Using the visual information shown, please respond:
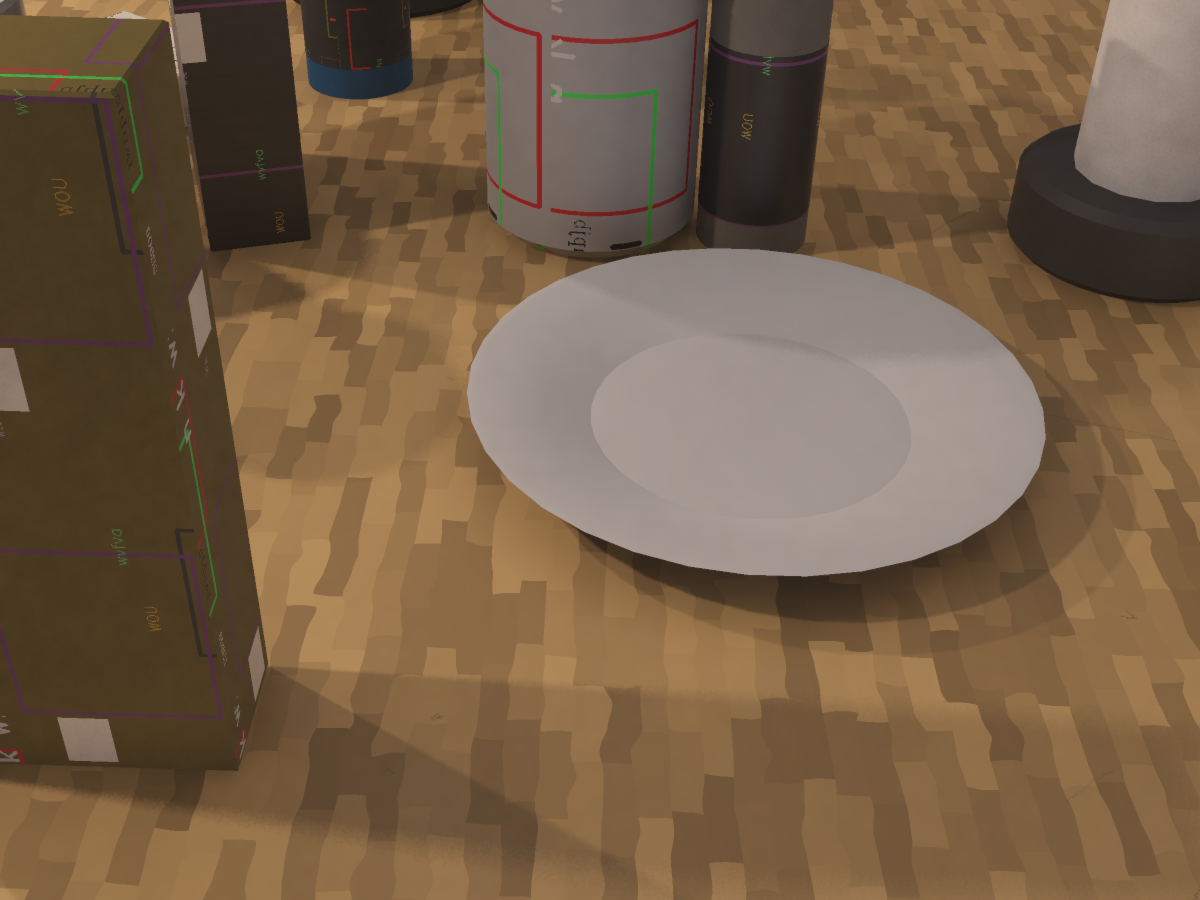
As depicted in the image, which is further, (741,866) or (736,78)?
(736,78)

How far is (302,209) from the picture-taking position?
1.929ft

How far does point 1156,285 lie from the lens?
56.4 centimetres

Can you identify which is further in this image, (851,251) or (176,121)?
(851,251)

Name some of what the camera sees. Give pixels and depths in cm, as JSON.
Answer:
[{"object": "plate", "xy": [756, 412], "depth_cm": 49.9}]

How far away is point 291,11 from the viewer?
0.805m

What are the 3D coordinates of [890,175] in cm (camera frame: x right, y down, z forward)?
(13.1, -12.3, 65.9)

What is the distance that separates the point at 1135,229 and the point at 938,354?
104mm

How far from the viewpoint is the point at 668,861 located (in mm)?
353

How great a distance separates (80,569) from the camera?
33.2 cm

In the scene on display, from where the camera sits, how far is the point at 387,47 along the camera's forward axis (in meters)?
0.703

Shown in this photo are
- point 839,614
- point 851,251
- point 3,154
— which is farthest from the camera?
point 851,251

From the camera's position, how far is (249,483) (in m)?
0.468

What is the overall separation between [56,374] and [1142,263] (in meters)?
0.415

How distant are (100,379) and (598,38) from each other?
0.285 meters

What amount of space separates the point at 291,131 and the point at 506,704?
27.6 cm

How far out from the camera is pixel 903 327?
1.740 feet

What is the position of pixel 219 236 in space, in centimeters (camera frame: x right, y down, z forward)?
(-15.2, -8.5, 58.4)
